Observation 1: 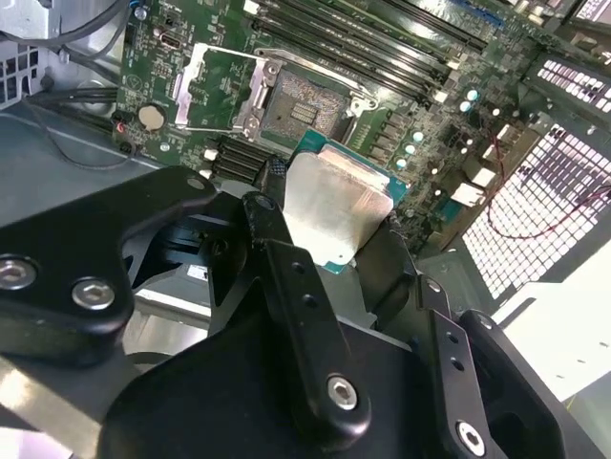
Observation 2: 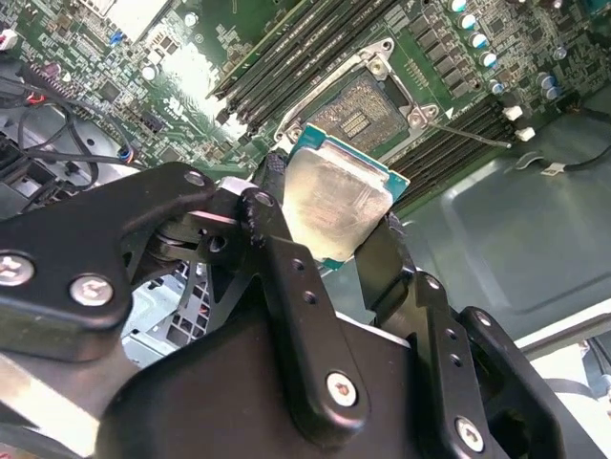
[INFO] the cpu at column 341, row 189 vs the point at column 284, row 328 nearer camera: the point at column 284, row 328
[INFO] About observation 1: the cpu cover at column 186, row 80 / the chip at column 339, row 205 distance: 16.3 cm
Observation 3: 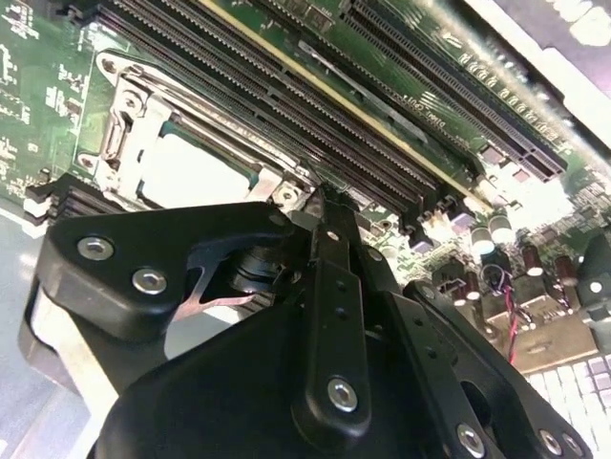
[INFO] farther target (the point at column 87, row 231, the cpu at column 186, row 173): the cpu at column 186, row 173
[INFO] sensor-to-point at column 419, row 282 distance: 12.0 cm
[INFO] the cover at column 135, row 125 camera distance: 14.7 cm
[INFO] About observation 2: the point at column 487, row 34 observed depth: 23.6 cm
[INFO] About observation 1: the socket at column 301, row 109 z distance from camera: 30.1 cm
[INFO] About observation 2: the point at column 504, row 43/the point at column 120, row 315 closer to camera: the point at column 120, row 315
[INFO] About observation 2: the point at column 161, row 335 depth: 29.7 cm
